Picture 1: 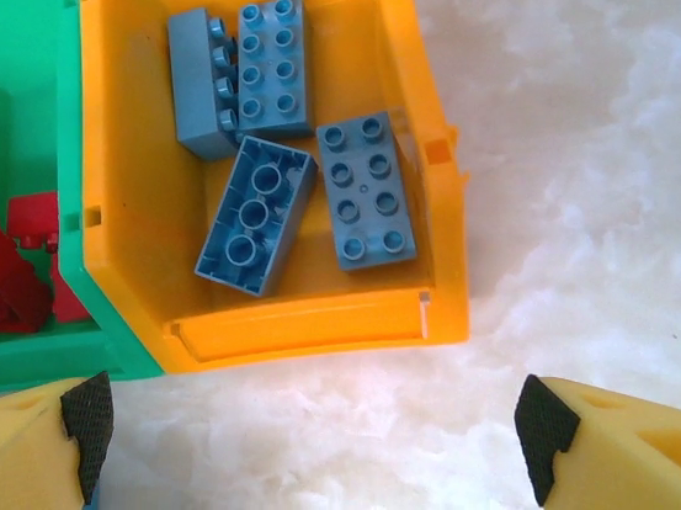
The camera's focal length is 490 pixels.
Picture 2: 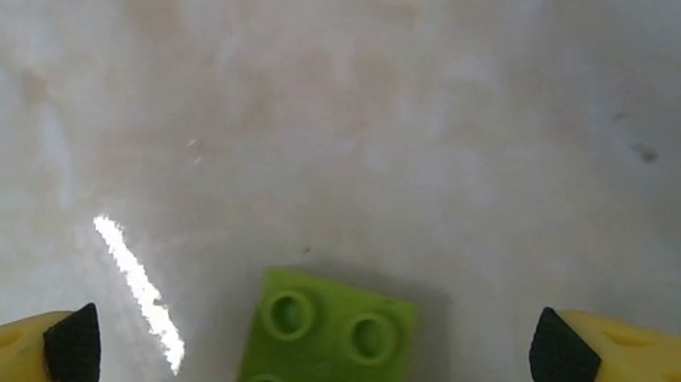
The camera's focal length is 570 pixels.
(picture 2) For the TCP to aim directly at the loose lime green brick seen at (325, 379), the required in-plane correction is 0.002 metres to the right and 0.021 metres down.
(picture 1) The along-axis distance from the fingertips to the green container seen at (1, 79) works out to 0.212 metres.
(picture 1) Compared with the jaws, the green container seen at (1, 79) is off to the left.
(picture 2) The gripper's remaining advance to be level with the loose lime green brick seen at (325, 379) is 0.009 metres.
